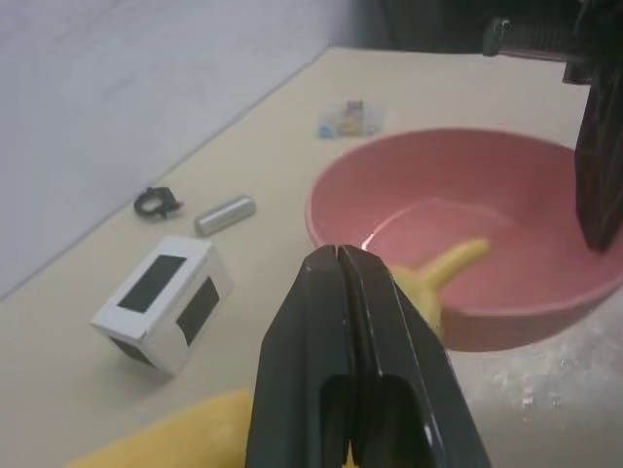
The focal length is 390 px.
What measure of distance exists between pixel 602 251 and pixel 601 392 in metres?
0.157

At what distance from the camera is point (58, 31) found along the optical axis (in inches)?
17.82

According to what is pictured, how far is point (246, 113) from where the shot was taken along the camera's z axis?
71.6 cm

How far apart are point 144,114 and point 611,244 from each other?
58.3 cm

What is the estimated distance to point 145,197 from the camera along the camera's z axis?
53.4 centimetres

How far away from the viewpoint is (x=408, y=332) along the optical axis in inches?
2.53

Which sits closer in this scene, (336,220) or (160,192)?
(336,220)

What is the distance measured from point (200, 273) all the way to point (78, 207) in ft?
0.957

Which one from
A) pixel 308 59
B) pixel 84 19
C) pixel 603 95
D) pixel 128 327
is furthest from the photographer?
pixel 308 59

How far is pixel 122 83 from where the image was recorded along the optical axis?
53.0 cm

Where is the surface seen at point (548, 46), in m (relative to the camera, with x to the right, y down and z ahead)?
(0.096, -0.076, 0.152)

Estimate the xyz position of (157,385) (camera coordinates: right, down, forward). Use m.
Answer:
(-0.131, 0.129, 0.326)

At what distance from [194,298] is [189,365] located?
0.191 feet

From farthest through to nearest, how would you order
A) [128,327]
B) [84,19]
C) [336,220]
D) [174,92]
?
[174,92] > [84,19] > [128,327] > [336,220]

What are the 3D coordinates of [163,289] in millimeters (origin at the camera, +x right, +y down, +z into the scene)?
(-125, 45, 323)

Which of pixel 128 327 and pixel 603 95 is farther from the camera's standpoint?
pixel 128 327

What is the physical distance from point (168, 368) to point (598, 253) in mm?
308

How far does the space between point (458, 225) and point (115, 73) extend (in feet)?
1.653

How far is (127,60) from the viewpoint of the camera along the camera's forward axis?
52.8 cm

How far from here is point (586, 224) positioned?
0.175 meters

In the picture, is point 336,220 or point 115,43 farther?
point 115,43

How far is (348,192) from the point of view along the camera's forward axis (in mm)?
242

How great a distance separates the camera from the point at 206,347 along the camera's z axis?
345 millimetres
